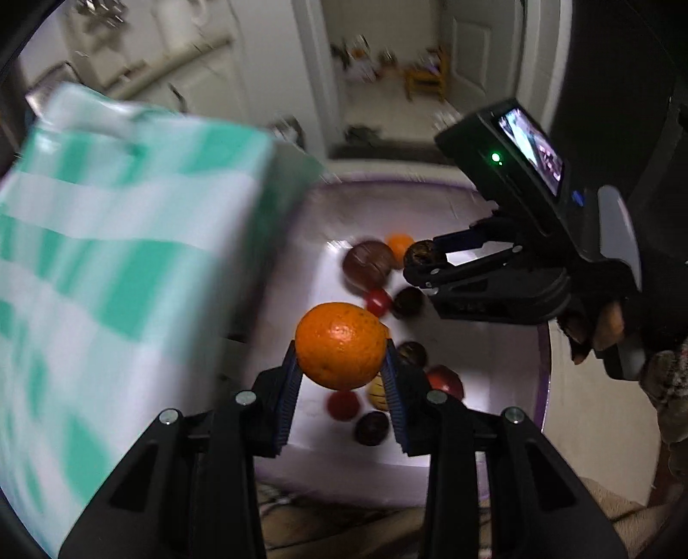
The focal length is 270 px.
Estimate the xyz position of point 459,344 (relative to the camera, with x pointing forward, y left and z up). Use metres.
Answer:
(0.293, -0.141, -0.075)

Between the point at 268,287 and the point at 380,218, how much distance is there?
180mm

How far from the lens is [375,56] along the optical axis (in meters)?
1.928

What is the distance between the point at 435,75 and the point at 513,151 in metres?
2.156

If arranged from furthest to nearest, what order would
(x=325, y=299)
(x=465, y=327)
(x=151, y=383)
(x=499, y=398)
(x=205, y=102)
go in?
1. (x=205, y=102)
2. (x=325, y=299)
3. (x=465, y=327)
4. (x=499, y=398)
5. (x=151, y=383)

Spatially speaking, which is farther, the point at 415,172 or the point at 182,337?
the point at 415,172

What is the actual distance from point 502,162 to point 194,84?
103.1 cm

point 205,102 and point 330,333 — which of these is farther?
point 205,102

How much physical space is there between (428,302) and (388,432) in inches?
6.64

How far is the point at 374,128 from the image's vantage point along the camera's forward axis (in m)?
1.378

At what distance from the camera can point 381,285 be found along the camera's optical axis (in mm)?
316

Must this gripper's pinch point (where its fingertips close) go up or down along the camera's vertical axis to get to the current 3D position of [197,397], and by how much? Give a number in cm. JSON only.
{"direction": "down", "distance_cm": 2.3}

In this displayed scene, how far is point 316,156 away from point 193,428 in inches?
50.85

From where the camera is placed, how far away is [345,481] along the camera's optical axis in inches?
7.12

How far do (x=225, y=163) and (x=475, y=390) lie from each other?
1.078ft

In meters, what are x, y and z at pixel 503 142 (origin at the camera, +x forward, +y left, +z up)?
(0.081, -0.064, 0.056)

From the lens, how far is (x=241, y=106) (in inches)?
36.27

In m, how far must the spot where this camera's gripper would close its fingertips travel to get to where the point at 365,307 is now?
0.191

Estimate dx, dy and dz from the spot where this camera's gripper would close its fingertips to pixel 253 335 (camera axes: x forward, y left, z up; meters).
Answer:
(0.094, 0.079, -0.012)

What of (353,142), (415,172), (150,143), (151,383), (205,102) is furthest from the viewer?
(353,142)

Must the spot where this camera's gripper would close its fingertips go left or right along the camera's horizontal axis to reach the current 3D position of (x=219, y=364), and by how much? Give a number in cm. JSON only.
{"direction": "left", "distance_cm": 7.0}

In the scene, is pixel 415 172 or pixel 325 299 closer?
pixel 325 299

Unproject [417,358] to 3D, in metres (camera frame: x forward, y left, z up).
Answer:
(0.275, -0.082, -0.083)

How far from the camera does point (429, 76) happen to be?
148.0 centimetres

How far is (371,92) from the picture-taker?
69.80 inches

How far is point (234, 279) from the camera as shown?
145mm

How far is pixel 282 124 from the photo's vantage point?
101.3 cm
